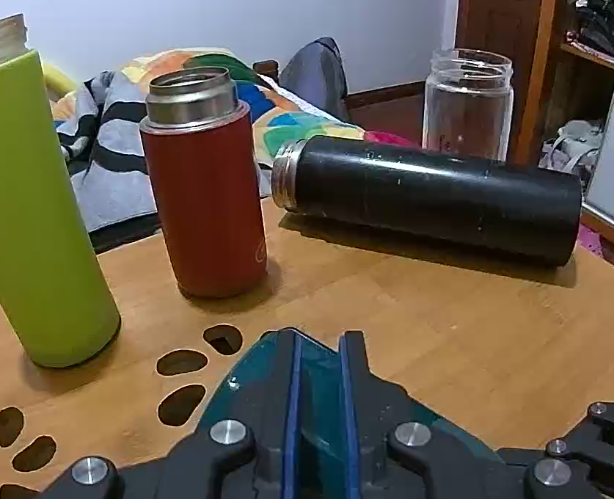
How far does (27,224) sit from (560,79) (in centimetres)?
167.0

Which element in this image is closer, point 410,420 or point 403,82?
point 410,420

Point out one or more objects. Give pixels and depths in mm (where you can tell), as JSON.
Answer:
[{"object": "black flask", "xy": [425, 199], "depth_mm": 271}, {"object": "glass jar", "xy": [469, 103]}, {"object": "red flask", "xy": [205, 199], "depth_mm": 227}, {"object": "green bottle", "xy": [18, 213], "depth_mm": 174}]

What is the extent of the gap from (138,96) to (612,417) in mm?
620

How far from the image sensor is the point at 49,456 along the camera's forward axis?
175 mm

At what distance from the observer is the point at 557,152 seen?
142.6cm

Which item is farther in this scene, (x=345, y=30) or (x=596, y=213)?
(x=345, y=30)

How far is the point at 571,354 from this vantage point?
0.213 metres

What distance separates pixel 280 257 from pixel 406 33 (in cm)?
225.6

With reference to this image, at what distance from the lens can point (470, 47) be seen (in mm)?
2207

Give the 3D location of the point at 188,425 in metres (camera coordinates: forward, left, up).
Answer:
(0.192, 0.055, -0.081)

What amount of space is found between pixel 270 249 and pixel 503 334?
6.32 inches

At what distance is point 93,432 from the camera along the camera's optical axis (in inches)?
7.37

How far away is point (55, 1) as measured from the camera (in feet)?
4.075

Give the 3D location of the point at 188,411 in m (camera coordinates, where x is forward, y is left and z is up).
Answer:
(0.200, 0.057, -0.077)

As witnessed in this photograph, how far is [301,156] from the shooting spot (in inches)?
11.71

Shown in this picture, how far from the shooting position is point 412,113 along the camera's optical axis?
2.219m

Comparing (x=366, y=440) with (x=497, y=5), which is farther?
(x=497, y=5)
